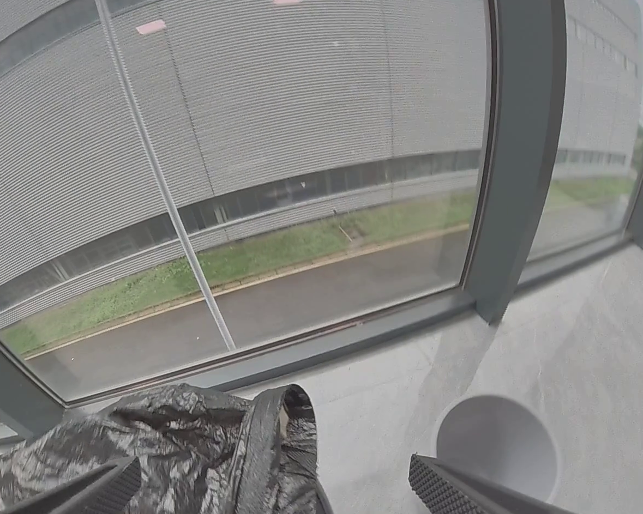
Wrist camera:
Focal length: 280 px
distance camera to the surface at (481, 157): 74 centimeters
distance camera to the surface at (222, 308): 68 centimeters
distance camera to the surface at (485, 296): 83 centimeters
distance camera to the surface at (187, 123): 47 centimeters
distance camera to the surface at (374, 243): 76 centimeters
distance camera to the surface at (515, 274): 77 centimeters
